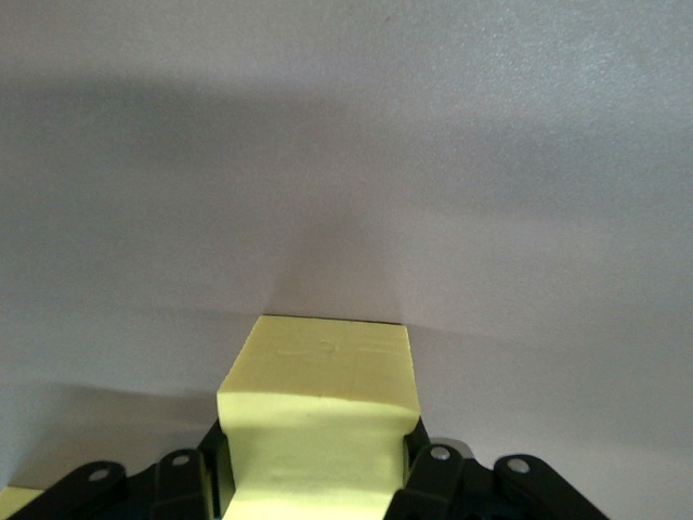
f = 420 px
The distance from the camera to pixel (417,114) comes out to 14.5 cm.
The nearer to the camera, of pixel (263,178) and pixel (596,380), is pixel (263,178).
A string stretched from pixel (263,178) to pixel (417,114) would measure 6.0 cm.
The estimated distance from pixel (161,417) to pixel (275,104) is 15.4 cm.
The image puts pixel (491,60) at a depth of 13.9 cm.
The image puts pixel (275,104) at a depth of 14.5 cm.
